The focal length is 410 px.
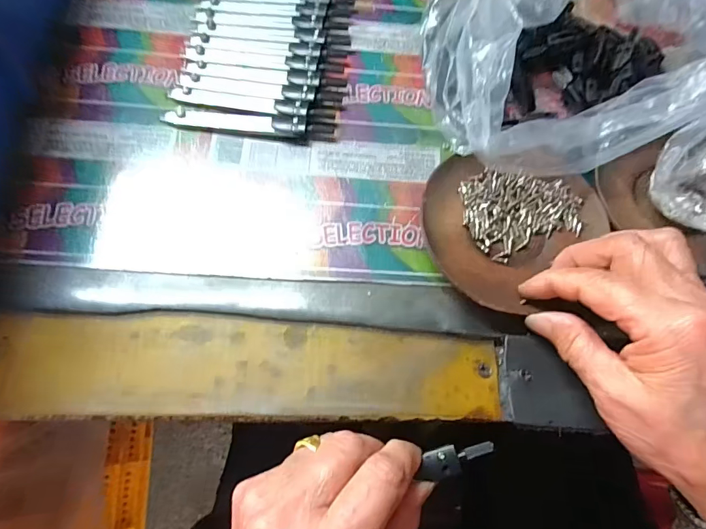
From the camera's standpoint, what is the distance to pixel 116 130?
28.6cm

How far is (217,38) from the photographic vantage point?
0.317 metres

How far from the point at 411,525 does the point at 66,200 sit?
0.885 ft

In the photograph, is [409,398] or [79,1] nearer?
[409,398]

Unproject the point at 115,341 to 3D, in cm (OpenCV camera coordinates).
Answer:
(-13.0, 4.3, 23.1)

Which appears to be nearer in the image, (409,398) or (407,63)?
(409,398)

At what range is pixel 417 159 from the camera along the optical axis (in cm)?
28.8

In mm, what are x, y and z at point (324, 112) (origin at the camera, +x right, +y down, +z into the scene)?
(-19, -103, 294)

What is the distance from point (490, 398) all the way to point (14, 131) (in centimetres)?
32.6

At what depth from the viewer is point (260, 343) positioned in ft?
0.765

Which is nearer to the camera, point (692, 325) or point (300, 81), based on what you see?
point (692, 325)

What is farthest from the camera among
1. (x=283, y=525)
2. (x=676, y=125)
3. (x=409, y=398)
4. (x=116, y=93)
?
(x=116, y=93)

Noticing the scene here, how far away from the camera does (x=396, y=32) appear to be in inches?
13.07

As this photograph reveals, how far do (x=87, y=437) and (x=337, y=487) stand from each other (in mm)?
456

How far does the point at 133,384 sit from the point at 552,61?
1.175 feet

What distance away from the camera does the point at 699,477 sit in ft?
0.535

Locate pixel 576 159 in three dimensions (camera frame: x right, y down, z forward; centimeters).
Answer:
(14.1, -6.6, 26.0)

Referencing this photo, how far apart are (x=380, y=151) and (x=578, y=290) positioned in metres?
0.158

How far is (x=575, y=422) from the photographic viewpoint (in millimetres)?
212

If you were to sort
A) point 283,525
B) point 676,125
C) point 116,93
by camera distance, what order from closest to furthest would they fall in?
point 283,525
point 676,125
point 116,93

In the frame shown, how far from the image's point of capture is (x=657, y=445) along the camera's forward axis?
0.170 metres

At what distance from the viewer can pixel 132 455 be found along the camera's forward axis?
73.4 cm

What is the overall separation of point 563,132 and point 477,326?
14.8 cm
